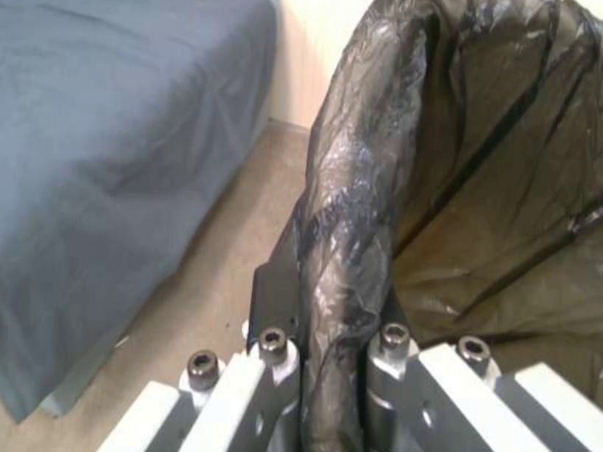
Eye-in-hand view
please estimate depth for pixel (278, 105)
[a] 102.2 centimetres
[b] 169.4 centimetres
[a] 102.2 centimetres
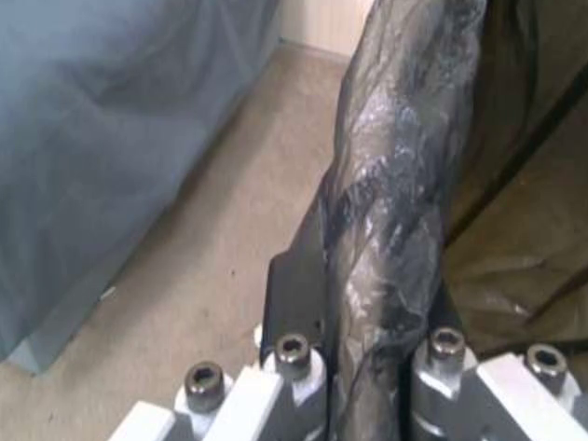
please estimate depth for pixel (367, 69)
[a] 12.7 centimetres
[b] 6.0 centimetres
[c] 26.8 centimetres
[a] 12.7 centimetres
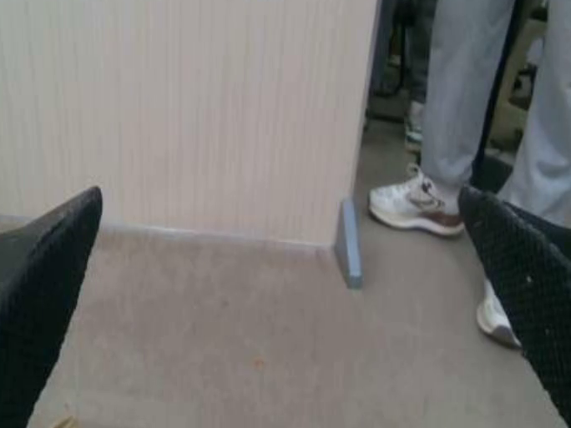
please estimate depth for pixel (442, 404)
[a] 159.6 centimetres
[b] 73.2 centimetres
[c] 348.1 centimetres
[b] 73.2 centimetres
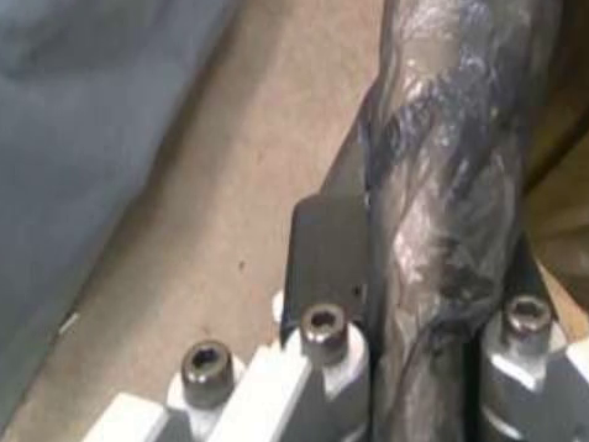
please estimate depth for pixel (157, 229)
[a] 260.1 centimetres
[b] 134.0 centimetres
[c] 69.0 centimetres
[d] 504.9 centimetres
[c] 69.0 centimetres
